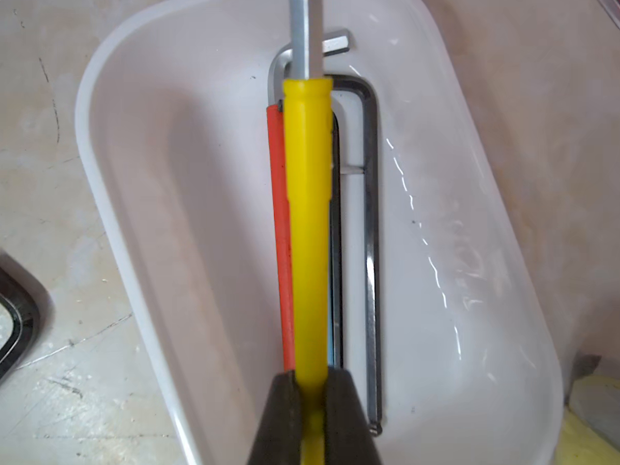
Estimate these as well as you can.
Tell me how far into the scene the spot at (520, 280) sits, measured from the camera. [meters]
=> 0.180 m.
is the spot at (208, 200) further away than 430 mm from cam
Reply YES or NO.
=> NO.
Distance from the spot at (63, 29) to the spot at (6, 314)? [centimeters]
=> 15.7 cm.
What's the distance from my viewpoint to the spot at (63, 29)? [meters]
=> 0.197 m.
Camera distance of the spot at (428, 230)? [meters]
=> 0.225 m.
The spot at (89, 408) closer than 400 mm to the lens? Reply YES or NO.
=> YES.
